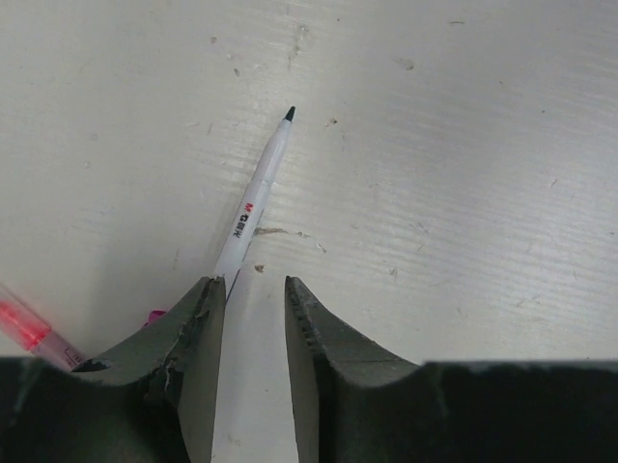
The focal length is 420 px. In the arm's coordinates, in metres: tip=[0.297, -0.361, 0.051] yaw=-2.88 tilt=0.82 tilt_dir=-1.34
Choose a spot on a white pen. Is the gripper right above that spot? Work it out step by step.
White pen: pixel (259, 188)
Going straight down, the gripper lands at: (253, 272)
Gap right in the image ≈ 0.003 m
Gap up in the image ≈ 0.037 m
Image right, in the arm's axes = (cos(yaw), sin(yaw)) = (cos(-2.88), sin(-2.88)) = (-0.966, -0.259)
Image up, in the arm's axes = (-sin(yaw), cos(yaw)) = (0.259, -0.966)
Move = gap right × image right + gap up × image up = 0.003 × (-0.966, -0.259) + 0.037 × (0.259, -0.966) = (0.007, -0.037) m
Target = tip + move = (0.297, -0.361) + (0.007, -0.037) = (0.304, -0.398) m
Distance to move = √(0.007² + (-0.037)²) = 0.038 m
Lined up (within 0.02 m)? 0.038 ≥ 0.02, so no
